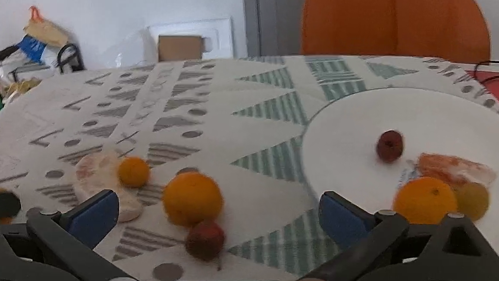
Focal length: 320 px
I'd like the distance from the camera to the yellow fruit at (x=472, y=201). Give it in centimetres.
15.5 cm

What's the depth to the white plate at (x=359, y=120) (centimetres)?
24.7 cm

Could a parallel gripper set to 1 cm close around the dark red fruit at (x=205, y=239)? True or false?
false

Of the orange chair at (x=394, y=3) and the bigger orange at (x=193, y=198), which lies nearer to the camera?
the bigger orange

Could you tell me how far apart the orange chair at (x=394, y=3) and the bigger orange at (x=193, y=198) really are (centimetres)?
67.8 cm

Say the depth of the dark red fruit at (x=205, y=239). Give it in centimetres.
17.4 cm

